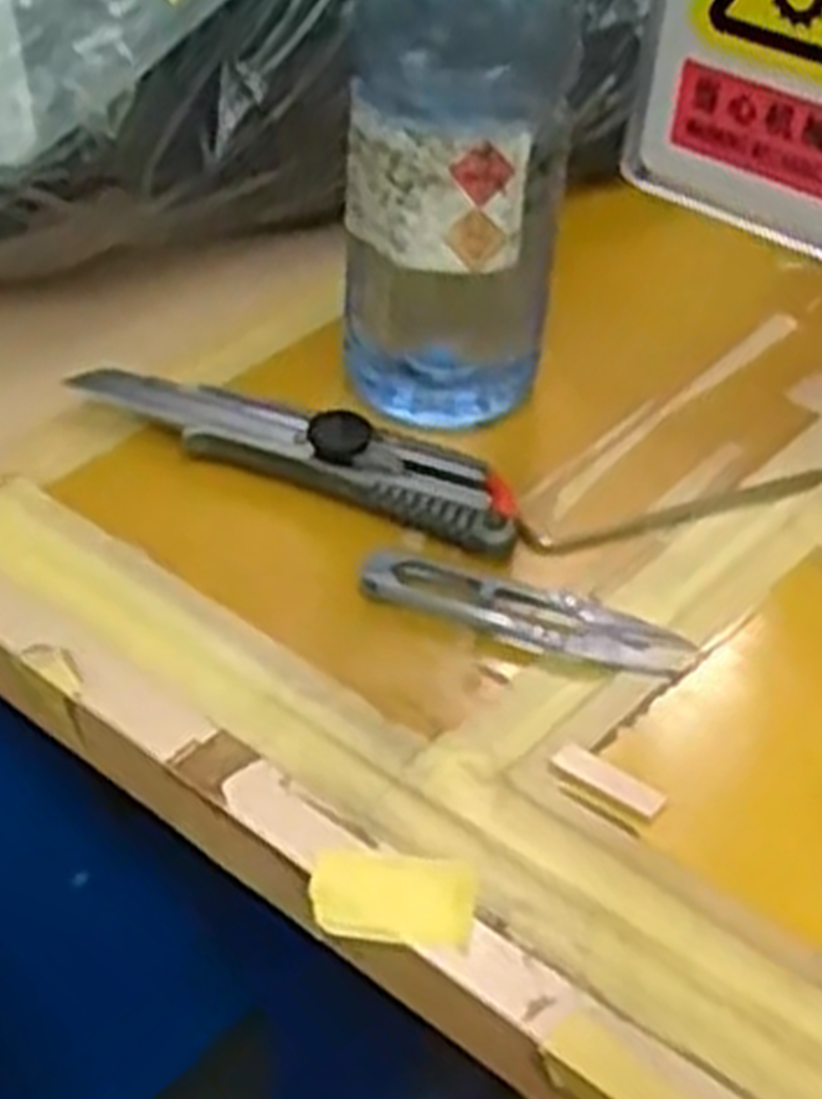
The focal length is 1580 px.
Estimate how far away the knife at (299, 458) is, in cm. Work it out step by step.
Edges: (75, 375), (523, 534)
True size across the view ≈ 16.4 cm
Size in the image = sqrt((523 - 75)^2 + (534 - 375)^2) = 475 px
Distance = focal length * true size / size in the image = 1580 * 16.4 / 475 = 54.6 cm
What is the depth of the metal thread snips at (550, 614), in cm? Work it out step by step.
Edges: (360, 576), (696, 665)
True size across the view ≈ 10.8 cm
Size in the image = sqrt((696 - 360)^2 + (665 - 576)^2) = 348 px
Distance = focal length * true size / size in the image = 1580 * 10.8 / 348 = 49.0 cm
